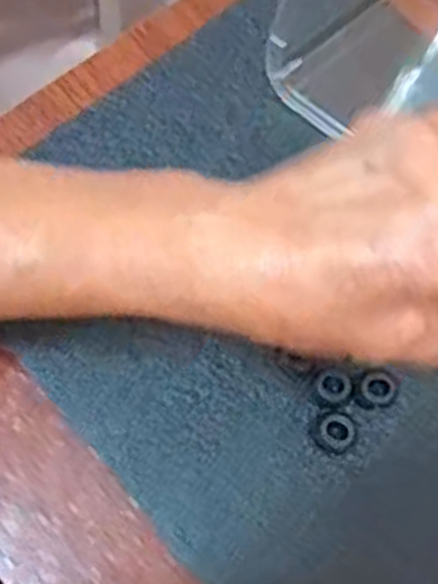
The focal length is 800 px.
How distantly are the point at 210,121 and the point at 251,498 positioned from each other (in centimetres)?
17.4

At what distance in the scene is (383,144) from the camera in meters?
0.244

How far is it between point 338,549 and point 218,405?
78 millimetres

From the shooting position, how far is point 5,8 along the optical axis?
3.409ft

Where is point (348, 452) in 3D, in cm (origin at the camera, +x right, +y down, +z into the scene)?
(5.4, 6.8, 33.3)

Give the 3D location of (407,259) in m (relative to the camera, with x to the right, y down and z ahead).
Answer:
(0.053, -0.008, 0.231)

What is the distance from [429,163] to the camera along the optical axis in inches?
9.37

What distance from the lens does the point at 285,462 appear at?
12.99 inches

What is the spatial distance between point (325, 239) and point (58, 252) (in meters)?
0.079

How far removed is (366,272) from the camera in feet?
0.765

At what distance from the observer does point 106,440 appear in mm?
329

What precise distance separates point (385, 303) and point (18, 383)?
0.576 ft

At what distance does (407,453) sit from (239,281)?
14.3 cm

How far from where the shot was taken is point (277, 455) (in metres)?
0.330

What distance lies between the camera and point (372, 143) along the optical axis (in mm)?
246

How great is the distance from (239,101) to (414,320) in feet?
0.557

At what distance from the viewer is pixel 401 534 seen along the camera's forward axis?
333 mm

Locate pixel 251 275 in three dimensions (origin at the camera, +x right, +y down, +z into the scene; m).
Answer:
(0.009, -0.004, 0.238)
